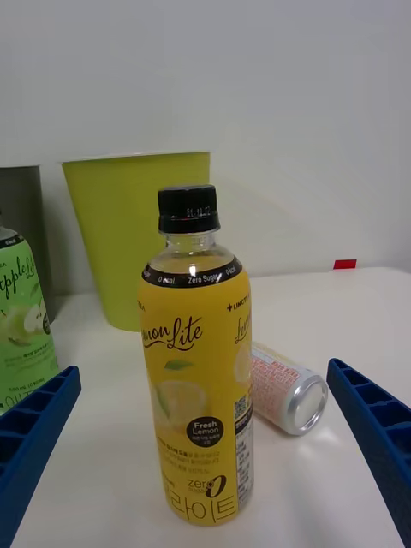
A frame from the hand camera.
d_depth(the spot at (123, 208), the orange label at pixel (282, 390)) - 12.9 centimetres
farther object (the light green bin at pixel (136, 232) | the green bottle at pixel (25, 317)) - the light green bin
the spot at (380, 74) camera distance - 51.9 centimetres
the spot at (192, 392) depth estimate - 17.5 centimetres
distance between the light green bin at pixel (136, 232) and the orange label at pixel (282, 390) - 24.7 centimetres
